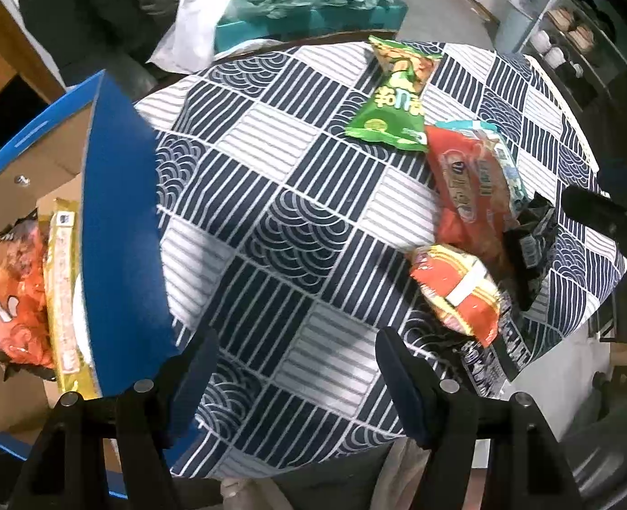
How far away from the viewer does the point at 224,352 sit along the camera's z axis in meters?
0.20

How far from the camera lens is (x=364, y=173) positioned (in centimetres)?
25.0

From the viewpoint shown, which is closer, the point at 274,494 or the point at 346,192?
the point at 346,192

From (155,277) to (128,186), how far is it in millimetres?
77

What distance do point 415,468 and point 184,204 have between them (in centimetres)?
40.7

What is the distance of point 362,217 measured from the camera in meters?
0.24

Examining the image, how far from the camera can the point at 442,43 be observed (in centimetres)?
27.4

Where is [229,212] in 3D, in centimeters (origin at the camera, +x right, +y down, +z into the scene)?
(-6.8, -3.4, 21.9)

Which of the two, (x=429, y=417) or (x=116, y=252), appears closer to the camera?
(x=429, y=417)

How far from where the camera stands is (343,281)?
8.83 inches

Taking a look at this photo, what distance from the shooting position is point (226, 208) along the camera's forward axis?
21.9cm

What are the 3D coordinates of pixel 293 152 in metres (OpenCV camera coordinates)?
(-0.018, -0.095, 0.244)

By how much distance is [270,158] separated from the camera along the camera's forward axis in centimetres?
23.9

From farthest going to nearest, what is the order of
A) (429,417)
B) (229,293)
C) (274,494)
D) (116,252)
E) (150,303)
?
(274,494) > (229,293) > (150,303) > (116,252) > (429,417)

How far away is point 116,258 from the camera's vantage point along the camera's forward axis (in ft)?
0.47

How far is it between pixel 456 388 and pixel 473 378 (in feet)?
0.44

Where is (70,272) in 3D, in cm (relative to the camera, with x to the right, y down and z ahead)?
(-21.1, 1.5, 17.4)

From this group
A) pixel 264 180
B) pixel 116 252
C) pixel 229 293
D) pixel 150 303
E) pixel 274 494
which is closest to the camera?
pixel 116 252

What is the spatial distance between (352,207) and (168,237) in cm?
16.5

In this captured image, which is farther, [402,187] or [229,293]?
[402,187]

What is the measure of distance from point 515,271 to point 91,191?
329 millimetres

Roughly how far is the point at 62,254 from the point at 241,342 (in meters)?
0.18

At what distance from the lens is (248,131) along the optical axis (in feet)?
0.79
